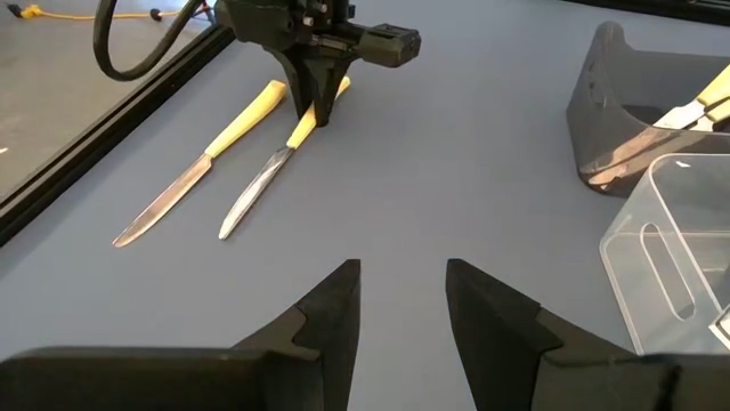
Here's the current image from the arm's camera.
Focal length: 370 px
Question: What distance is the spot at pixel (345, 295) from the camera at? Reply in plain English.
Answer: 80 millimetres.

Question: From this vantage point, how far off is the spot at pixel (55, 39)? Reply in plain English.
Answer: Roughly 2071 millimetres from the viewpoint.

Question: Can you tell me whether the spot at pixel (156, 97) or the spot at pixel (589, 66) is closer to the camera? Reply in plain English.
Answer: Going with the spot at pixel (589, 66).

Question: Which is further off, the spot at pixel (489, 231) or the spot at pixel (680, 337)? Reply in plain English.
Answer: the spot at pixel (489, 231)

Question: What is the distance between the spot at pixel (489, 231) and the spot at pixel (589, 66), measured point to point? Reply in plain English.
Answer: Best guess: 183 millimetres.

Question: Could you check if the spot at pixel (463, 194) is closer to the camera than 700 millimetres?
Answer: yes

